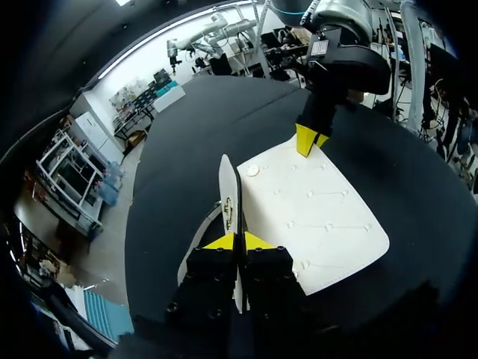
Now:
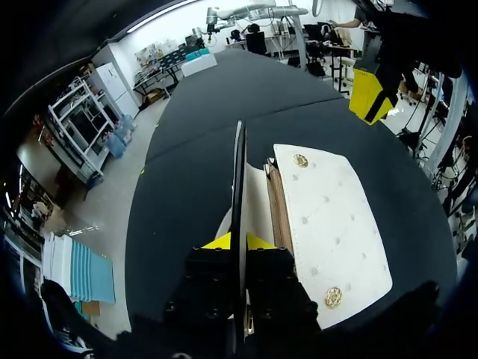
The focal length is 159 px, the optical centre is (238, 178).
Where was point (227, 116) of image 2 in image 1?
[198, 135]
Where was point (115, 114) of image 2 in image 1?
[101, 163]
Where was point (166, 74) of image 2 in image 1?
[143, 115]
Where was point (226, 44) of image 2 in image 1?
[193, 73]
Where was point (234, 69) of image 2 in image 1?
[201, 94]
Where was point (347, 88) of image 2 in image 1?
hidden
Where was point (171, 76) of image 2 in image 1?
[147, 116]
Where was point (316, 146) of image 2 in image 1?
[281, 135]
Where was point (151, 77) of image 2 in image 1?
[128, 120]
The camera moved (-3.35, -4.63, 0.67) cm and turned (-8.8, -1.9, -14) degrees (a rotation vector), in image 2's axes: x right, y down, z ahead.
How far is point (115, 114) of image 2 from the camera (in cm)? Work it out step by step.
Match in image 1: (101, 163)
Lens distortion: too large to triangulate
Depth ≈ 281.7 cm
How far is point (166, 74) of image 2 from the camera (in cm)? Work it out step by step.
Match in image 1: (143, 115)
Lens distortion: too large to triangulate
Depth ≈ 374.5 cm
